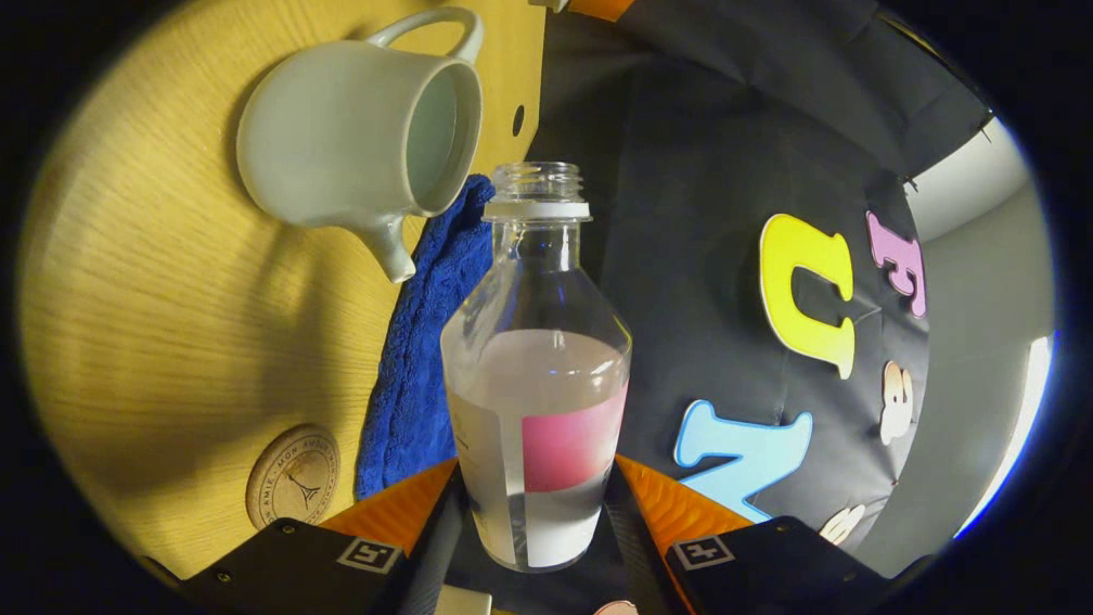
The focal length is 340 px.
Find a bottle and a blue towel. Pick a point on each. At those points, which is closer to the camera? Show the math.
Bottle: at (534, 337), depth ≈ 8.5 cm
Blue towel: at (408, 384), depth ≈ 29.6 cm
Compare the depths: 8.5 < 29.6
Answer: bottle
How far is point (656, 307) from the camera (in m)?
0.474
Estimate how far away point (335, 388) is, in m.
0.213
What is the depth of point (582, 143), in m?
0.570
